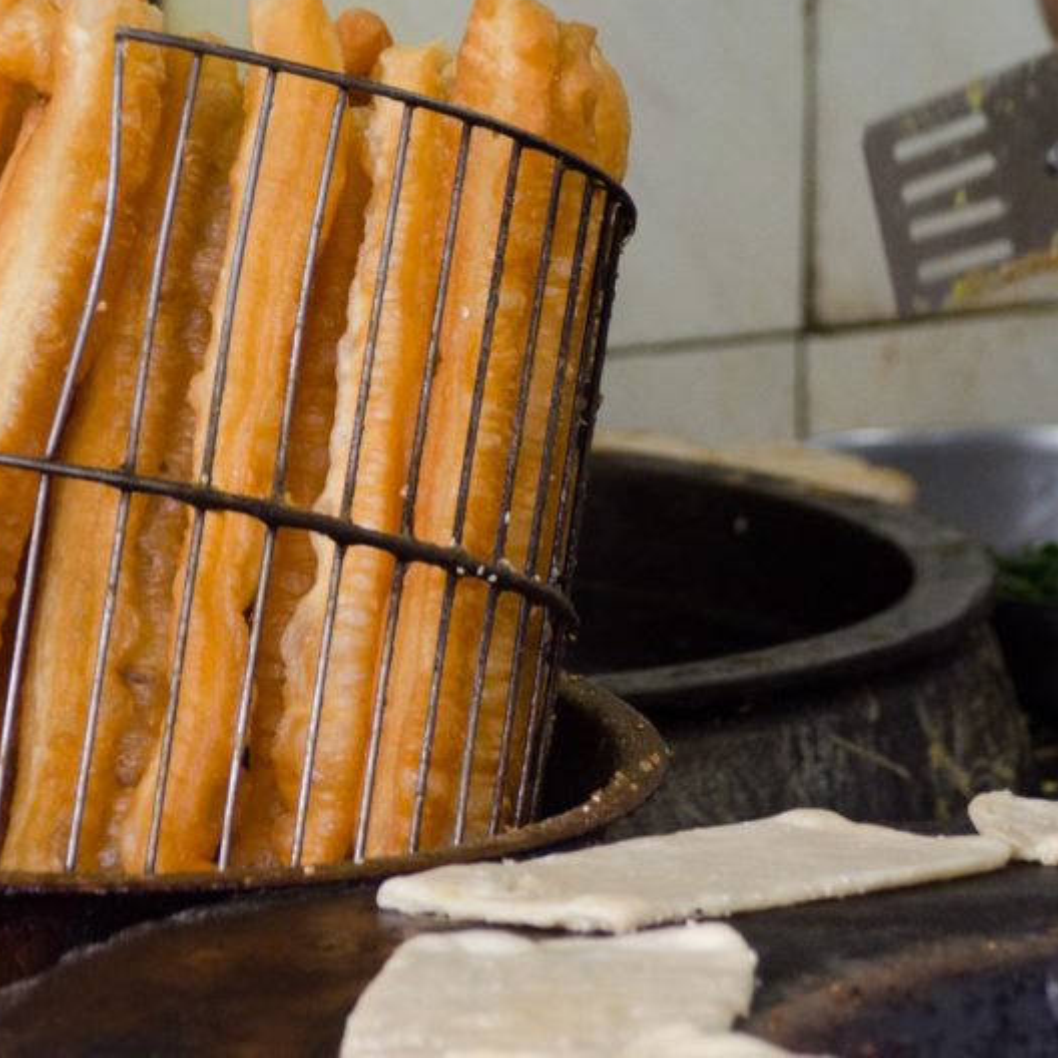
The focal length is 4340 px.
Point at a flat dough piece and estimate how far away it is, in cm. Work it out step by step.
Position in the image: (694, 872)
Edge pixels: (377, 902), (1006, 846)
Size in the image = sqrt((1006 - 377)^2 + (902 - 846)^2) = 631 px
Real size: about 16.7 cm
Depth = focal length * real size / size in the image = 4340 * 16.7 / 631 = 114.9 cm
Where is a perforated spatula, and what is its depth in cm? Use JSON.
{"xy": [990, 183], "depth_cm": 180.7}
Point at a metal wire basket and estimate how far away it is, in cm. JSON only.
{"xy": [191, 509], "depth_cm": 123.9}
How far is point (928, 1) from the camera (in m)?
2.551
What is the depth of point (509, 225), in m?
1.251
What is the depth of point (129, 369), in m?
1.248
